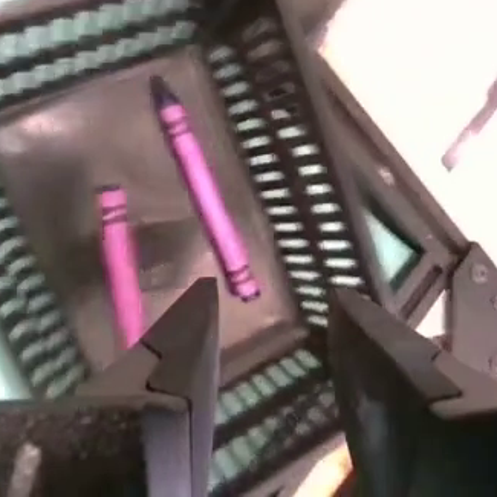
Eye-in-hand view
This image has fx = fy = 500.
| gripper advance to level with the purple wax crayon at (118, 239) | 7 cm. |
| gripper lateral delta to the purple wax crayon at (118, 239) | Left: 5 cm. |
